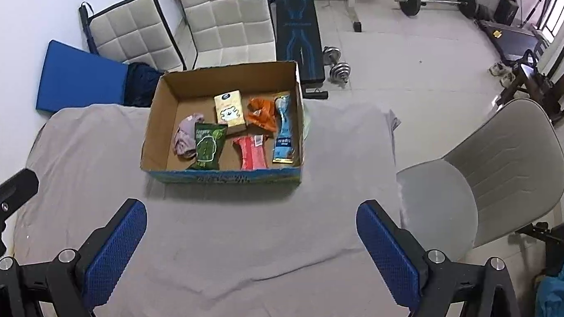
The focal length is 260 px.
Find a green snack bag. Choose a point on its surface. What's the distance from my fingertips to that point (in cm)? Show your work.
Where the fingertips would meet: pixel (253, 199), depth ≈ 12.9 cm
Green snack bag: pixel (207, 146), depth ≈ 55.7 cm
Ahead = object depth − fingertip depth = 55.7 − 12.9 = 42.8 cm
Right of the fingertips ≈ -9.7 cm
Down from the fingertips ≈ 0.3 cm
Straight-line distance = √(ahead² + right² + down²) = √(42.8² + (-9.7)² + 0.3²) = 43.9 cm
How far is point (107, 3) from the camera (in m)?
1.10
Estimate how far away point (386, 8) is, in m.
1.86
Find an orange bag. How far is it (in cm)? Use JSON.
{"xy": [262, 113], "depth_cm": 56.6}
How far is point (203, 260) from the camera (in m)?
0.48
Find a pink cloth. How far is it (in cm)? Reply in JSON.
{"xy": [183, 137], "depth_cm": 57.7}
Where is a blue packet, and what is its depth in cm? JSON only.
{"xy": [282, 133], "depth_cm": 56.8}
